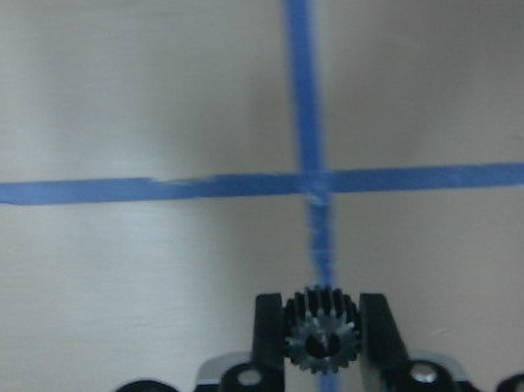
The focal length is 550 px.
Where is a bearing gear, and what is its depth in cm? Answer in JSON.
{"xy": [323, 343], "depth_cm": 14.7}
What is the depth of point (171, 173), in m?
0.221
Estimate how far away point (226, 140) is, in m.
0.217
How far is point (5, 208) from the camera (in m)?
0.227
